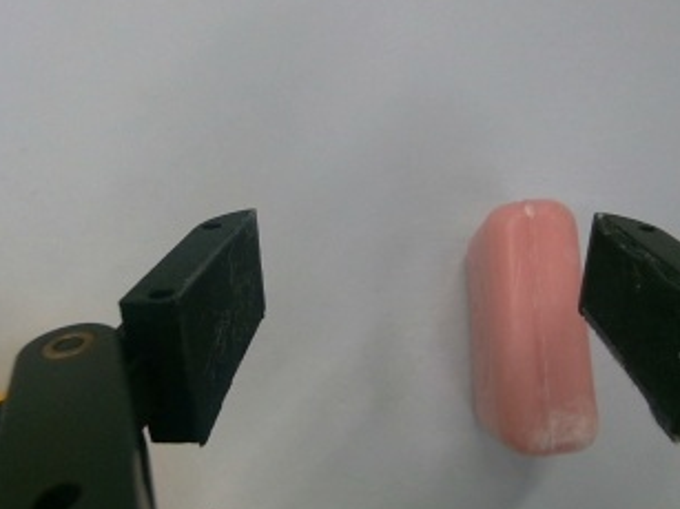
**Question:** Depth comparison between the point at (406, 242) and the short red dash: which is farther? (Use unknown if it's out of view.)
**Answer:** unknown

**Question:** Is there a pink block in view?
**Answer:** yes

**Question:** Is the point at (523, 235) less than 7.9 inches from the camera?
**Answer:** yes

